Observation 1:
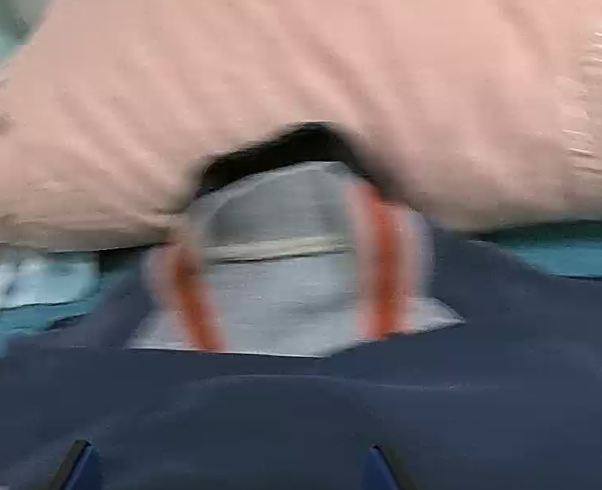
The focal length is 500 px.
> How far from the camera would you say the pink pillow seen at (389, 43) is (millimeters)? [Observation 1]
246 millimeters.
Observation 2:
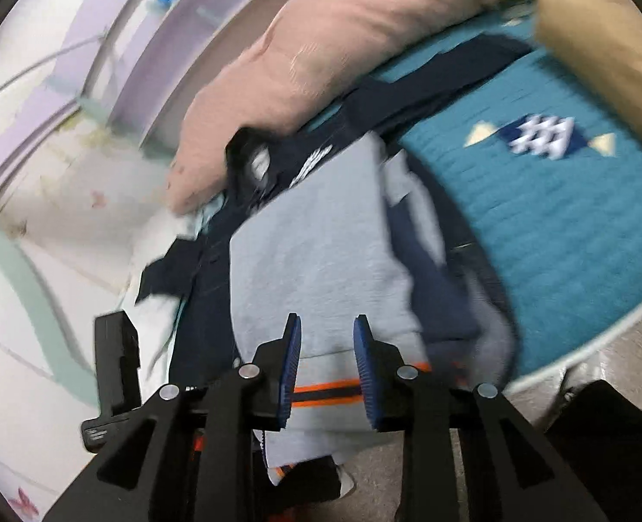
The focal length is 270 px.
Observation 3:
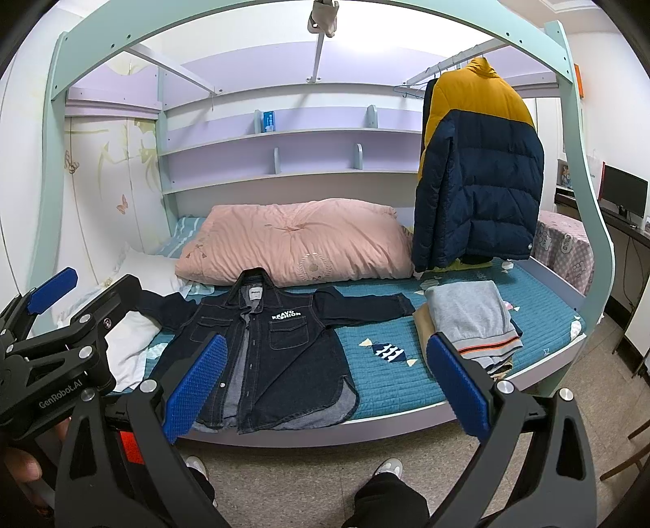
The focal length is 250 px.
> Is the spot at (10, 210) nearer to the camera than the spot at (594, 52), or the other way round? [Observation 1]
The spot at (594, 52).
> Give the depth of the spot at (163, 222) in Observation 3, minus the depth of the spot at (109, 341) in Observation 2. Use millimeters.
1146 millimeters.
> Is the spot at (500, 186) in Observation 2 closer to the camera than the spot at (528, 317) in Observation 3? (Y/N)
Y.
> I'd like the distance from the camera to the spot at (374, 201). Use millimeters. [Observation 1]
230 millimeters.
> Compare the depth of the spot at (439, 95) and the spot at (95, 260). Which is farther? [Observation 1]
The spot at (95, 260).
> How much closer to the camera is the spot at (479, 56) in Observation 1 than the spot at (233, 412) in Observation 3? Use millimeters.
244 millimeters.
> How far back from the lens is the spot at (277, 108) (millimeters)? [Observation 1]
265 millimeters.
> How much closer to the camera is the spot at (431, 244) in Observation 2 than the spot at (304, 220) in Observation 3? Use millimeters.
837 millimeters.
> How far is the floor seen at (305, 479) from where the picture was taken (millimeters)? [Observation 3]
627 millimeters.
